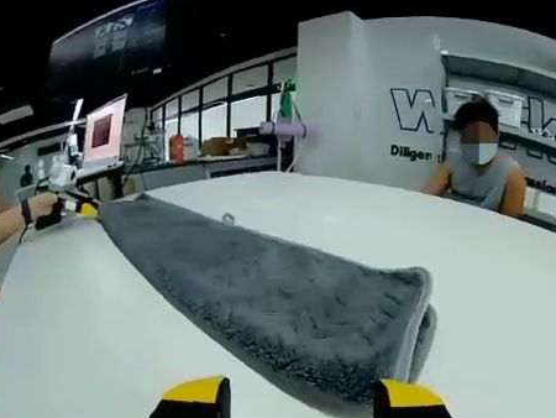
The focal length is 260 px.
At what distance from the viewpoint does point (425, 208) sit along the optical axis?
610mm

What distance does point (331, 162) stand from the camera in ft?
9.306

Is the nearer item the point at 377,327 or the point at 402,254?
the point at 377,327

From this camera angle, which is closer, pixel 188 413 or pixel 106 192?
pixel 188 413

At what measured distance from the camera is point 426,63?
200.1 centimetres

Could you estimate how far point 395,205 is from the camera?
612mm

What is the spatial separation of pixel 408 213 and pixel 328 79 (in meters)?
2.636

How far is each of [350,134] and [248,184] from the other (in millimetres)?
2085

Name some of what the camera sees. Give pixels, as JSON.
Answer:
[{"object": "bench", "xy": [547, 334]}]

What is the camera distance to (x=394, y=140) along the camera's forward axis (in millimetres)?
2368

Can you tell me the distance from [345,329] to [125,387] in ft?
0.555

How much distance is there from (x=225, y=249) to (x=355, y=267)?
162mm

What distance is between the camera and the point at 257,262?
283mm

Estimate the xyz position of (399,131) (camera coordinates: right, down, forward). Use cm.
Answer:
(117.6, -81.8, 232.2)

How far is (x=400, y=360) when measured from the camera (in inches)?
4.53

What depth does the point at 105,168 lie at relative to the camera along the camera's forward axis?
74.8cm

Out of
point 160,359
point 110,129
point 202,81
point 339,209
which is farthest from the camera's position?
point 202,81

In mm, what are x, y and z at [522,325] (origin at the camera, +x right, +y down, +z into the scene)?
(247, 104, 155)
